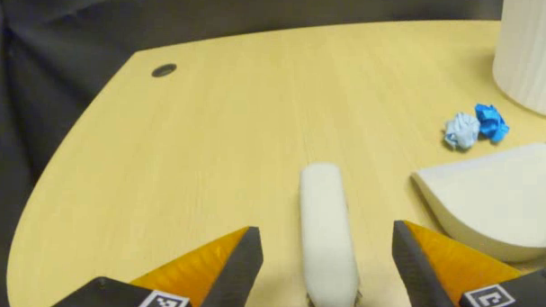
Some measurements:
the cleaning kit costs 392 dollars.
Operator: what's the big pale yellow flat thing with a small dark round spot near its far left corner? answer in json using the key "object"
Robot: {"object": "table top"}
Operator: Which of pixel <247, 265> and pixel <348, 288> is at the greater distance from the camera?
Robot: Pixel <348, 288>
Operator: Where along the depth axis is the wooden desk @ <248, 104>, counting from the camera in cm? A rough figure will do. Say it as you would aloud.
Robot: Forty-three centimetres
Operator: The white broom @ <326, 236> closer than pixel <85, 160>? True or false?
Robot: True
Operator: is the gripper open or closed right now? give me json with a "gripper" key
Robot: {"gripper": "open"}
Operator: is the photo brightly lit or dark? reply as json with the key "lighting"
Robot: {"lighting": "bright"}
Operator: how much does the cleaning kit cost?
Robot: the cleaning kit costs 392 dollars.
